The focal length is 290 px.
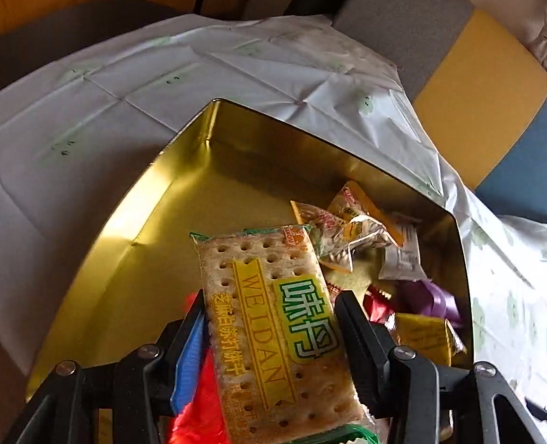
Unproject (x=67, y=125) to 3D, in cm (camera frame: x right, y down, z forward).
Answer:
(-21.3, -9.9, 23.3)

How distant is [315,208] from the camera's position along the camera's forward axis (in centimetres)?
23.8

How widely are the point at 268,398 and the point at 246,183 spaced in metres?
0.202

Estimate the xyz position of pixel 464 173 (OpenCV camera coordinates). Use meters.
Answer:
(0.675, -0.171, 0.857)

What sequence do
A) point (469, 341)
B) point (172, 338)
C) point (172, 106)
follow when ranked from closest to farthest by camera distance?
point (172, 338) < point (469, 341) < point (172, 106)

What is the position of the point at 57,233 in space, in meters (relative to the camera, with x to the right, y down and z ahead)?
(-0.165, 0.009, 0.178)

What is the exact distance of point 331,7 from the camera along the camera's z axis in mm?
823

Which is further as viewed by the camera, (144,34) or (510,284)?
(144,34)

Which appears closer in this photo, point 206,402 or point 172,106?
point 206,402

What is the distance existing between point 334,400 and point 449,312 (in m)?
0.170

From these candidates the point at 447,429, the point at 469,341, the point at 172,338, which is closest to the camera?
the point at 172,338

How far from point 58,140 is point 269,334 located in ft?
0.886

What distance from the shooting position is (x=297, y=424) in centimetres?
7.7

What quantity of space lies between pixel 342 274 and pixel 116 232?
0.584 ft

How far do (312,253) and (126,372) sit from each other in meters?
0.084

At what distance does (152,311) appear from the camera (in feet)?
0.577

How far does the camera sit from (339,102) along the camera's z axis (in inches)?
15.87

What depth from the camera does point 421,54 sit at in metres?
0.730

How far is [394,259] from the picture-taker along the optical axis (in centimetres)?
24.5

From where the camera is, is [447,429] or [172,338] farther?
[447,429]

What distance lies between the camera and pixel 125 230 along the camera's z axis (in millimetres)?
176

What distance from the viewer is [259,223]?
0.793 ft

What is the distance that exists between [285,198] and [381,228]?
9.2 cm
